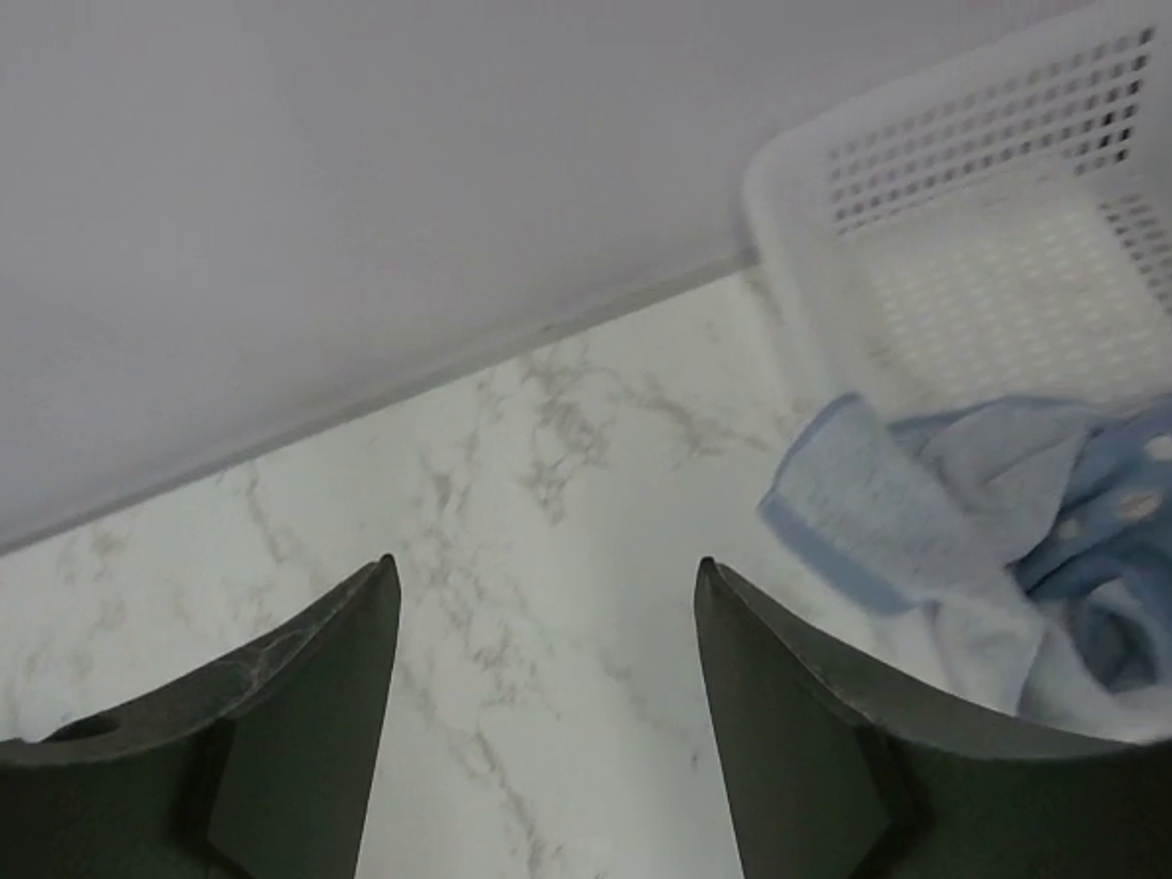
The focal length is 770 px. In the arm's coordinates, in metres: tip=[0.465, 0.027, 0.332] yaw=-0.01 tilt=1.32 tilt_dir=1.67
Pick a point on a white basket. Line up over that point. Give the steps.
White basket: at (970, 231)
Where the gripper would land: (775, 737)
Error right in the image: about 0.156 m
Error up in the image: about 0.290 m
Image right, in the arm's axes = (cos(yaw), sin(yaw)) = (cos(-0.01), sin(-0.01)) = (1.000, -0.010)
Image up, in the arm's axes = (-sin(yaw), cos(yaw)) = (0.010, 1.000)
Move = error right * image right + error up * image up = 0.156 * (1.000, -0.010) + 0.290 * (0.010, 1.000) = (0.159, 0.288) m
Target = tip + move = (0.465, 0.027) + (0.159, 0.288) = (0.624, 0.315) m
Length of the move = sqrt(0.159^2 + 0.288^2) = 0.329 m
Lined up to begin with (within 0.02 m)? 0.329 >= 0.02, so no
